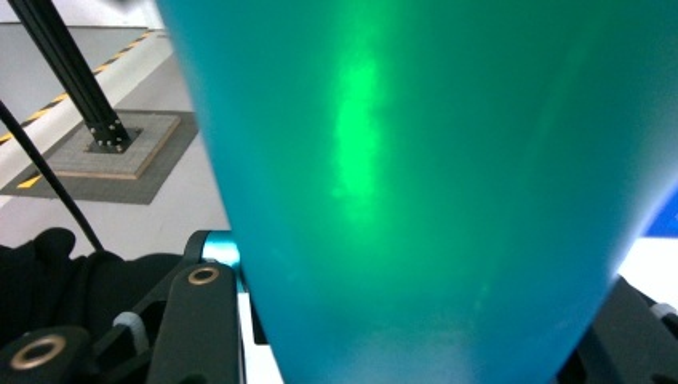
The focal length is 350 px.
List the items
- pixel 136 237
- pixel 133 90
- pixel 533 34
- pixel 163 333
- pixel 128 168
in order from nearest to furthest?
pixel 533 34
pixel 163 333
pixel 136 237
pixel 128 168
pixel 133 90

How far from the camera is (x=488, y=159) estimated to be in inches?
1.65

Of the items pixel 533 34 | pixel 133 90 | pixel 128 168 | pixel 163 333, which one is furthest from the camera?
pixel 133 90

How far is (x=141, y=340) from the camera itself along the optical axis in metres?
0.074

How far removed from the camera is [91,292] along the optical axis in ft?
1.026

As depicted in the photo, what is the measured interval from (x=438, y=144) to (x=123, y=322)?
7.2cm

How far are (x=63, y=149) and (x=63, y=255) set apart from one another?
1401 mm

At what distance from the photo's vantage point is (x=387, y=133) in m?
0.041

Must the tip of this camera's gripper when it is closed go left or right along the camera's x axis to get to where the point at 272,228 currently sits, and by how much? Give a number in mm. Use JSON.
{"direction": "left", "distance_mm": 19}

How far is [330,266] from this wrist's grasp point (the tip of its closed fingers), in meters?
0.059

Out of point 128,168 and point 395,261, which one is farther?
point 128,168

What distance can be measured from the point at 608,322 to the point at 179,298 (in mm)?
85

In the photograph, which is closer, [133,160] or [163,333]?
[163,333]

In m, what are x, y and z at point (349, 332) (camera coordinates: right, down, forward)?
(0.002, 0.025, 0.062)

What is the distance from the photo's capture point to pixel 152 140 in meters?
1.441

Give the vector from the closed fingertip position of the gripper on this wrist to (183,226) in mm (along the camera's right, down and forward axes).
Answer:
(-486, 96, 957)

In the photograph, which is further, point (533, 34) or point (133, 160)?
point (133, 160)

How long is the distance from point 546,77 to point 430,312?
0.038 meters

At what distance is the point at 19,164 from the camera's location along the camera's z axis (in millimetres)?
1519

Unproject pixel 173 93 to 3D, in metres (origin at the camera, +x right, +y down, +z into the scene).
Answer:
(-0.830, -0.501, 1.749)

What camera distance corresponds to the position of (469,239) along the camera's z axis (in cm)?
4.8

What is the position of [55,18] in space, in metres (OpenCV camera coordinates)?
(-1.106, -0.682, 1.351)

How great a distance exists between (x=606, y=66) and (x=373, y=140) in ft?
0.085

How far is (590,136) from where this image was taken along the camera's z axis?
41 millimetres

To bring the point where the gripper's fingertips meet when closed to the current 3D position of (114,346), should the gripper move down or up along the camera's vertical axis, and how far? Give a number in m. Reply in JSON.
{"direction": "down", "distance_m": 0.022}

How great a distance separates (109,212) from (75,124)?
2.690ft

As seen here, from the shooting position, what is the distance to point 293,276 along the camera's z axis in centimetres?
5.9
